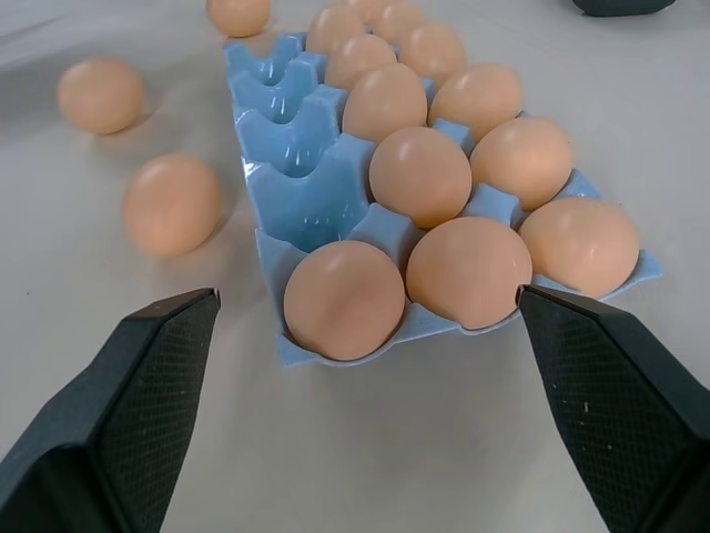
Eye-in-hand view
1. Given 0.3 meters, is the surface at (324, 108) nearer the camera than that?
yes
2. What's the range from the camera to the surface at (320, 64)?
0.197 meters
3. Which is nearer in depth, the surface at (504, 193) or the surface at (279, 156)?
the surface at (504, 193)
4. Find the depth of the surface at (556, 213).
0.127 meters
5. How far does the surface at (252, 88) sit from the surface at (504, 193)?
0.121 meters
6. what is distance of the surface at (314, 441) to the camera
0.121 meters
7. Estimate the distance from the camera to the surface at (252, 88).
0.194 meters
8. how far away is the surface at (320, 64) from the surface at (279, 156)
0.056 meters
